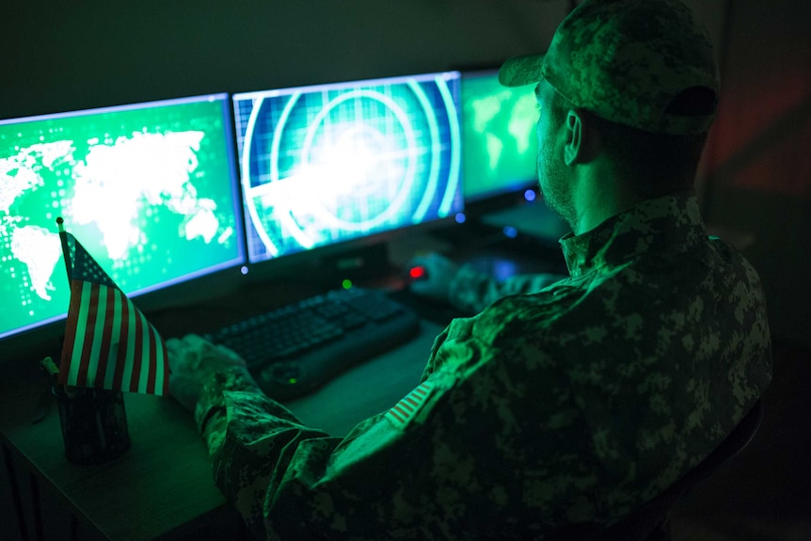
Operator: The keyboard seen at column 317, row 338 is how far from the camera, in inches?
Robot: Estimated at 81.7in.
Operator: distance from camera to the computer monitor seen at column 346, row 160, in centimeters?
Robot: 232.9cm from the camera.
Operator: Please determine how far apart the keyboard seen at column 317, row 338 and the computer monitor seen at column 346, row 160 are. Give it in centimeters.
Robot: About 44.1cm apart.
